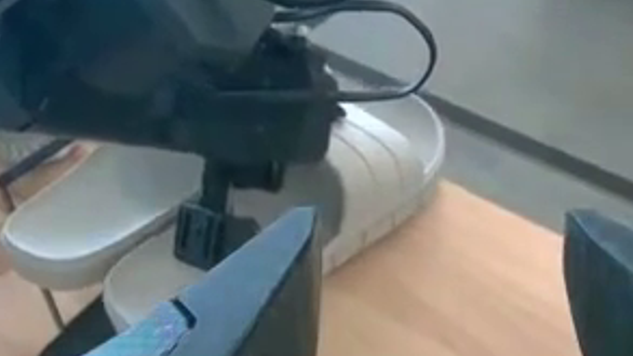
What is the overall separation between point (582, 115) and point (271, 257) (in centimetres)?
211.5

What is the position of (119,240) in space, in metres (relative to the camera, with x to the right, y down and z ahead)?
(-0.116, 0.037, 0.444)

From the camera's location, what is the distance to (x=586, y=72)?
2.177 m

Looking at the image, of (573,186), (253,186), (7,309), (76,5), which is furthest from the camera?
(573,186)

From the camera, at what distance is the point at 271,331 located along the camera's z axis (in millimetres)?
79

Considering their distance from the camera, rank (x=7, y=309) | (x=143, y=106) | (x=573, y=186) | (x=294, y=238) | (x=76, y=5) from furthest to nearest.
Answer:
(x=573, y=186)
(x=7, y=309)
(x=143, y=106)
(x=76, y=5)
(x=294, y=238)

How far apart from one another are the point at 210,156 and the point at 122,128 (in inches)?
2.00

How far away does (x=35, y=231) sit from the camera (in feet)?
1.480

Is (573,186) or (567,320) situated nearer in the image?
(567,320)

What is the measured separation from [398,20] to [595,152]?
2.782 feet

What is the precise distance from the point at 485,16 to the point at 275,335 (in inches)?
98.37

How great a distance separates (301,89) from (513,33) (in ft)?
7.108

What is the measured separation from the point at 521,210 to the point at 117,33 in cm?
163.0

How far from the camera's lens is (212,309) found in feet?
0.250

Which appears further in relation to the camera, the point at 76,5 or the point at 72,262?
the point at 72,262

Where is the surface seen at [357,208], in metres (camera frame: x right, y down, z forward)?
(0.027, 0.018, 0.445)

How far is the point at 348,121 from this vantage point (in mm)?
491

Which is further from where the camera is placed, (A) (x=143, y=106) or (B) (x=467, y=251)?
(B) (x=467, y=251)

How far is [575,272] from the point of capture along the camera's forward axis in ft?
0.328

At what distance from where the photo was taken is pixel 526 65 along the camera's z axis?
7.272 feet

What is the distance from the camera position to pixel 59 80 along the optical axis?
31.2cm

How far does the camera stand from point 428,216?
0.500m

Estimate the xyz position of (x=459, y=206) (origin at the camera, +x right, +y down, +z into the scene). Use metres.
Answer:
(0.104, 0.020, 0.506)
